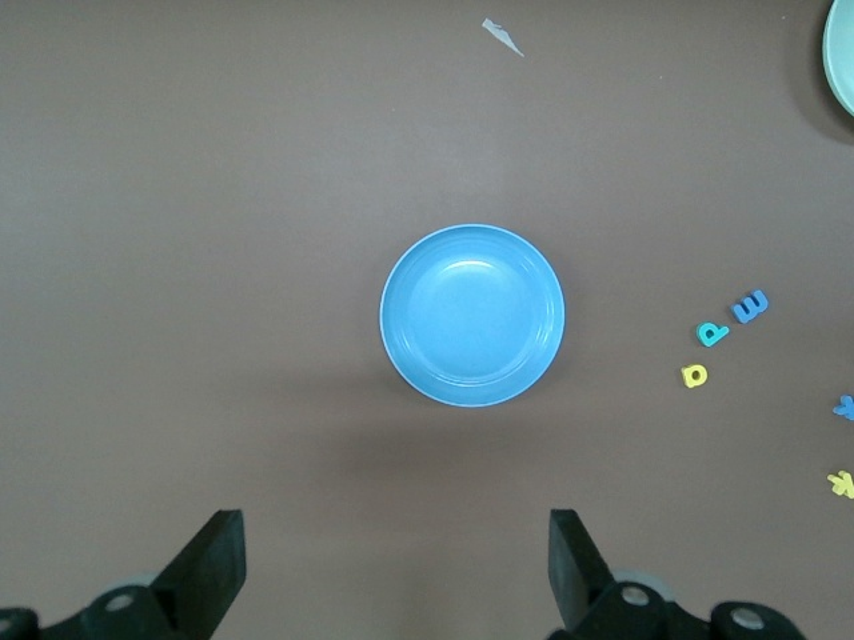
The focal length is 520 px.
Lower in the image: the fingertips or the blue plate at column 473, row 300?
the fingertips

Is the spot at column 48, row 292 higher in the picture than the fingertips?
yes

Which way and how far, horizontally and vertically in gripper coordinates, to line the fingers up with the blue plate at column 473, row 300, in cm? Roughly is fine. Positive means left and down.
[-6, -5]

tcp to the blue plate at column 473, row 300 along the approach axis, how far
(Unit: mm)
410

